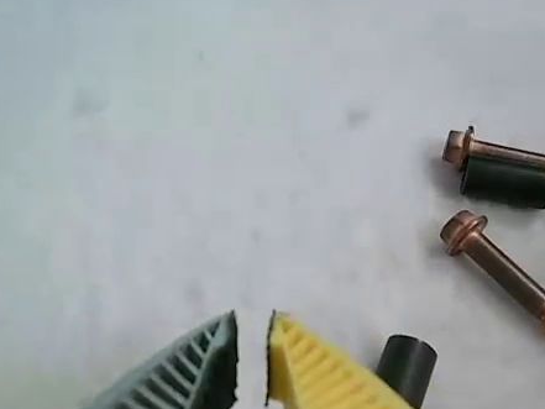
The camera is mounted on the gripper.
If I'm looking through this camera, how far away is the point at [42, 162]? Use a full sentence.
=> The distance from the camera to the point at [42, 162] is 28.5 centimeters.
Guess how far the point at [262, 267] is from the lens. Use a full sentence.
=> The point at [262, 267] sits 23.3 centimeters from the camera.
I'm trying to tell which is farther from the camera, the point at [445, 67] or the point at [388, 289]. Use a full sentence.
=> Looking at the point at [445, 67] and the point at [388, 289], the one further back is the point at [445, 67].
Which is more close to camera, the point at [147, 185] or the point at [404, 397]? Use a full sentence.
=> Looking at the point at [147, 185] and the point at [404, 397], what sits nearer the lens is the point at [404, 397].
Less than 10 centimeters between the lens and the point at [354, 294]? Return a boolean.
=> false
